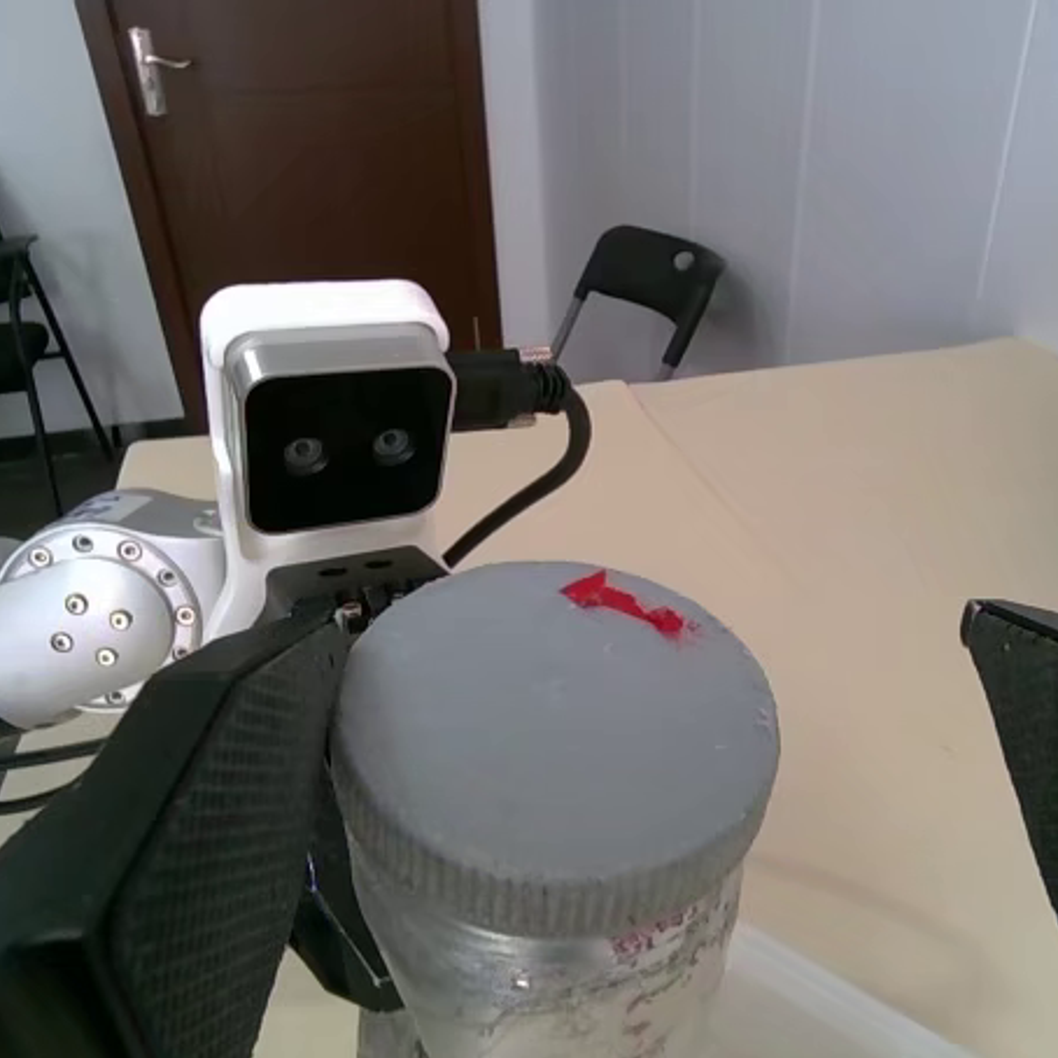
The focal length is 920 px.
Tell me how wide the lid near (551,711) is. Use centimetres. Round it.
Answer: 5 centimetres.
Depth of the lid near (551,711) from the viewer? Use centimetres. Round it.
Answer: 10 centimetres.
